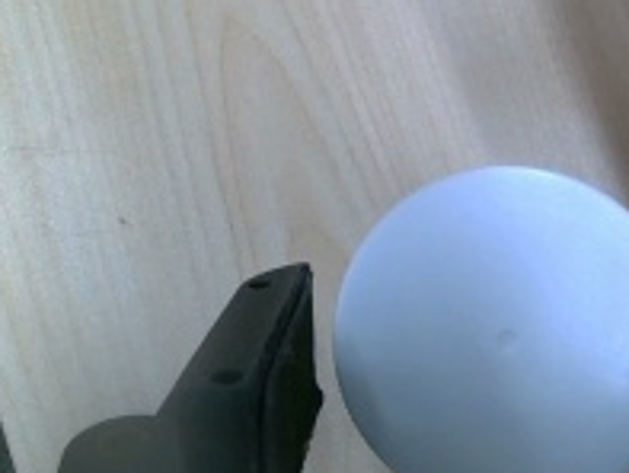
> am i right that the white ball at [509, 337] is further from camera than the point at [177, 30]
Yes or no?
no
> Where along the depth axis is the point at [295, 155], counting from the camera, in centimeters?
It's roughly 14.0 cm from the lens.
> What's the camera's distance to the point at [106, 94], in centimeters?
Depth: 14.9 cm.
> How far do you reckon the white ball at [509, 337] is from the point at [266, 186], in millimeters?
Close to 77 mm.
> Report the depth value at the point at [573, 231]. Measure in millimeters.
That's 68 mm.
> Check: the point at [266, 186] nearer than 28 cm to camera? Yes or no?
yes
